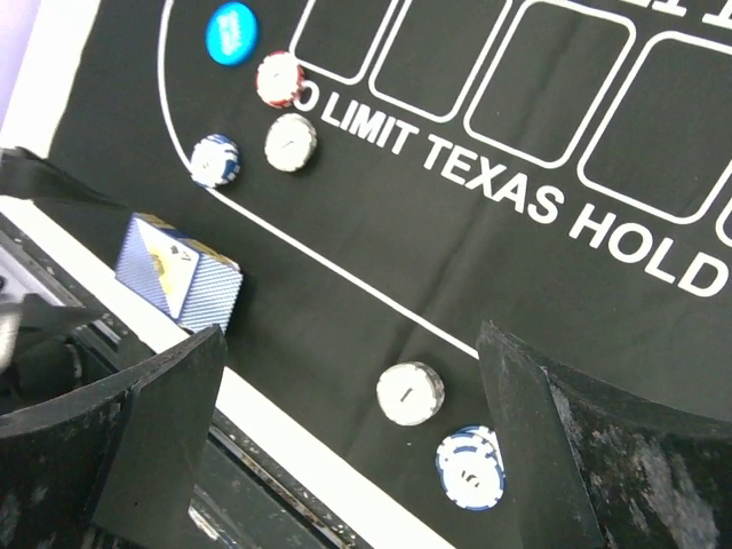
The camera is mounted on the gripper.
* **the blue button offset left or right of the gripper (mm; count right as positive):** -105
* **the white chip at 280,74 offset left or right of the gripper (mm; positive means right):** -60
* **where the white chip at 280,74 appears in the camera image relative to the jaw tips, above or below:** above
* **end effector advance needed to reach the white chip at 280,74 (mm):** 262
